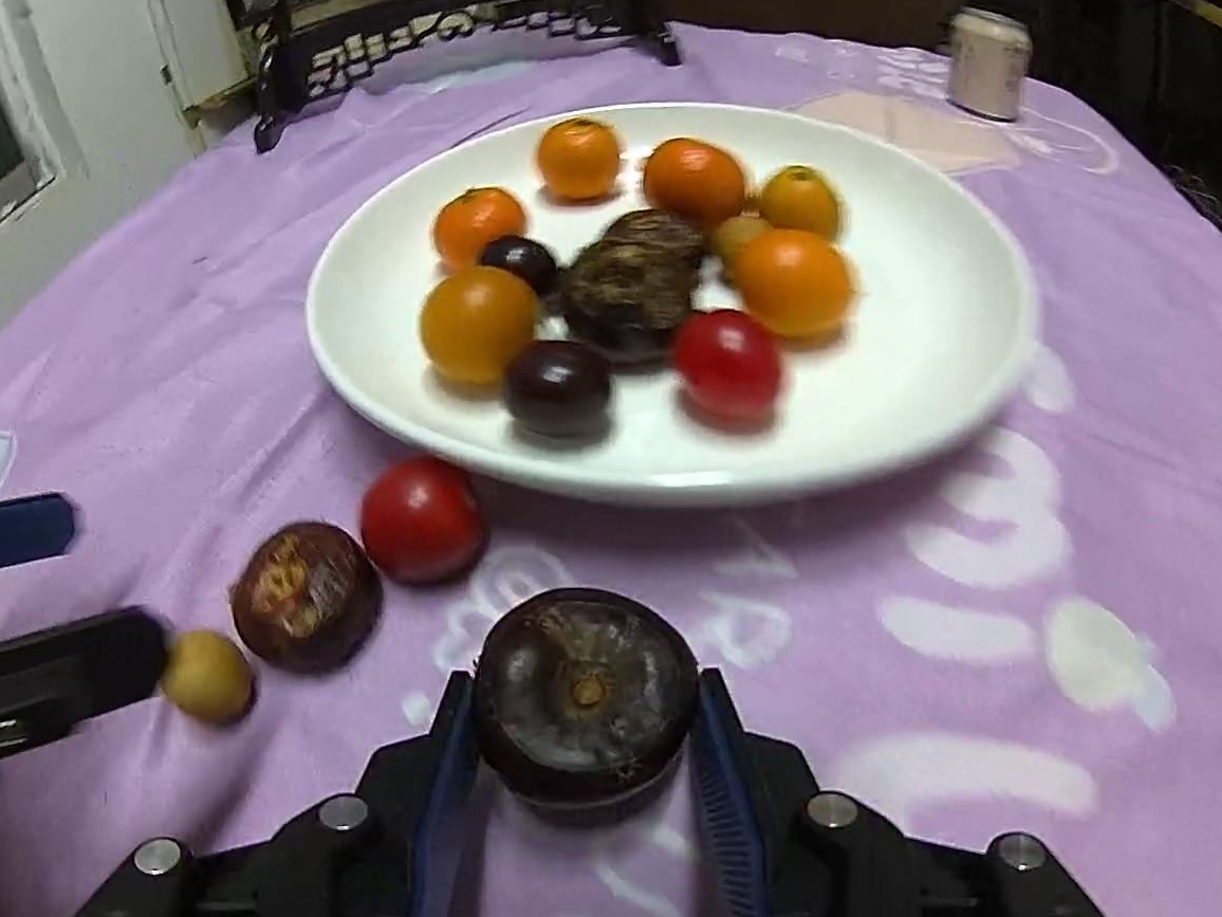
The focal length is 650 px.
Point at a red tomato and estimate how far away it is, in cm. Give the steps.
Pixel: (422, 519)
Opposite edges: (394, 464), (448, 582)
Size in the image = √((448 - 394)² + (582 - 464)²) = 130 px
True size ≈ 3.2 cm
Distance = focal length · true size / size in the image = 650 · 3.2 / 130 = 16.0 cm
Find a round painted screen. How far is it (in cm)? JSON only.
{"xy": [430, 35], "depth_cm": 47.0}
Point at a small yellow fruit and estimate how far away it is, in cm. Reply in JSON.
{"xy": [209, 674], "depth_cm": 13.5}
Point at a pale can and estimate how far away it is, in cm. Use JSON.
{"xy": [988, 61], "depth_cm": 33.1}
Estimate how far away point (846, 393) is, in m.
0.181
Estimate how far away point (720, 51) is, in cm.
47.5
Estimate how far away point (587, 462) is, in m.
0.173
